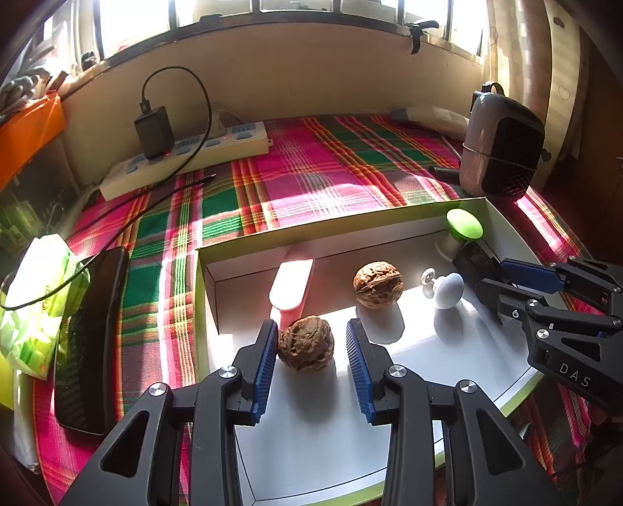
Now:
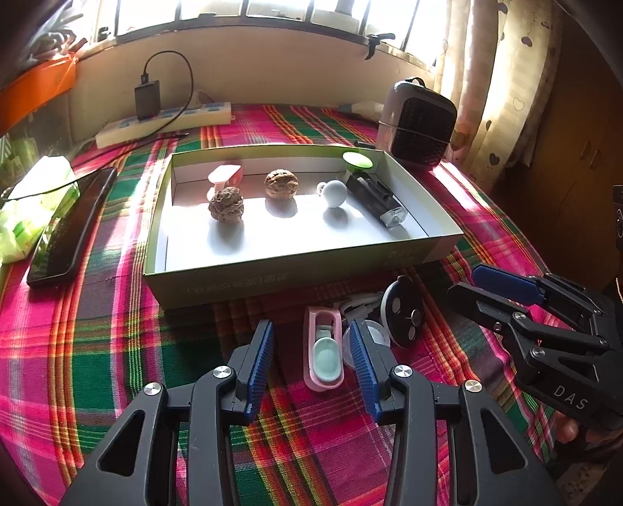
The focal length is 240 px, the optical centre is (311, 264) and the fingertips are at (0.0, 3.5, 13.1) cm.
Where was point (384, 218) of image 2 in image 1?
[504, 318]
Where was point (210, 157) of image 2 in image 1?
[260, 243]
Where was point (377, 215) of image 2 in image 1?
[494, 311]
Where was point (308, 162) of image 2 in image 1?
[398, 230]
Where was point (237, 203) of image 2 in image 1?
[324, 357]
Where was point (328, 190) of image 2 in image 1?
[444, 291]
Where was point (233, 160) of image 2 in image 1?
[296, 245]
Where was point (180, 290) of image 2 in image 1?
out of view
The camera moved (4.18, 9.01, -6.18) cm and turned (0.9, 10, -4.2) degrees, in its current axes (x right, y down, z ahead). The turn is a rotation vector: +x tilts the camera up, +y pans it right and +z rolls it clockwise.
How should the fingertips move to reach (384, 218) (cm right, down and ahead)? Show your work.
Same point in image 1: (504, 318)
Lens distortion: too large to triangulate
Depth by eye ≈ 21.0 cm
Right of the camera ≈ 6.7 cm
Down from the camera ≈ -4.2 cm
Offset = (right, down, depth) − fingertips = (6.7, -4.2, 21.0) − (0.0, 3.5, 13.1) = (6.7, -7.7, 7.9) cm
If I closed now, would that point be between the fingertips? no
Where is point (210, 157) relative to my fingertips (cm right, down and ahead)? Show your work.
Same point in image 1: (260, 243)
Lens distortion: too large to triangulate
Depth by eye ≈ 19.9 cm
Right of the camera ≈ -9.7 cm
Down from the camera ≈ -10.3 cm
Offset = (right, down, depth) − fingertips = (-9.7, -10.3, 19.9) − (0.0, 3.5, 13.1) = (-9.7, -13.8, 6.8) cm
If I closed now, would that point be between the fingertips? no
